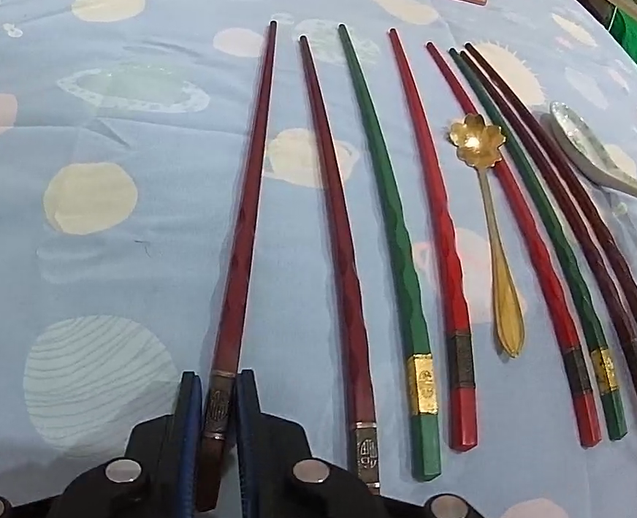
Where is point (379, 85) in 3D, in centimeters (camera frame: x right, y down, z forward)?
(3.5, -8.9, 22.1)

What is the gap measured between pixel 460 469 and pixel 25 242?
164mm

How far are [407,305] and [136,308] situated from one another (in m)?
0.09

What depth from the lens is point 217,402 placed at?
121mm

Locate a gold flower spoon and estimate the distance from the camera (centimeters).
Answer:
(483, 144), 20.6 centimeters

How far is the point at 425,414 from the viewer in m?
0.13

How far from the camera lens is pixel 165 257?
0.14 meters

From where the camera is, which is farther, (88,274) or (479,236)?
(479,236)

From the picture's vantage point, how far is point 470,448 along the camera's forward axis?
0.434 feet

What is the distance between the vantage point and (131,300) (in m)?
0.13

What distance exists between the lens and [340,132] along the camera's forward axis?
193mm

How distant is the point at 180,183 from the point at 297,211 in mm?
44

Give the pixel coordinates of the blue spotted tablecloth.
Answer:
(85, 100)

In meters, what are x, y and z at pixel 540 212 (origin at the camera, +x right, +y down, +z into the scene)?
(0.110, -0.022, 0.201)

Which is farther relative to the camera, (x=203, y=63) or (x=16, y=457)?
(x=203, y=63)

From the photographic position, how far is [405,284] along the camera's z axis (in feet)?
0.51

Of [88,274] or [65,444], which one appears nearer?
[65,444]

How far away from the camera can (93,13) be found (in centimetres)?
21.0

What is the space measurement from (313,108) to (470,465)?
159mm
